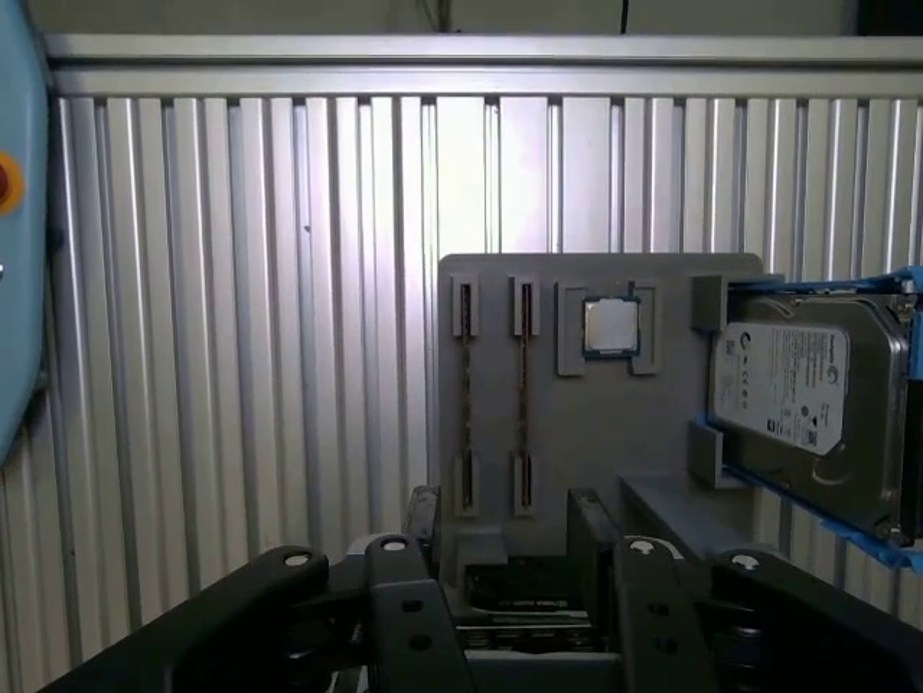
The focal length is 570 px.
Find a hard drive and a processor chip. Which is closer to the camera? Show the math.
Hard drive: pixel (793, 404), depth ≈ 27.5 cm
Processor chip: pixel (612, 328), depth ≈ 34.4 cm
Depths: 27.5 < 34.4
Closer to the camera: hard drive
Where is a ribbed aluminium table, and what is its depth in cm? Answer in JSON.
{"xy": [218, 361], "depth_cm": 35.7}
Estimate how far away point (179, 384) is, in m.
0.358
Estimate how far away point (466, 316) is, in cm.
34.1
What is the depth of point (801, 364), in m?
0.270
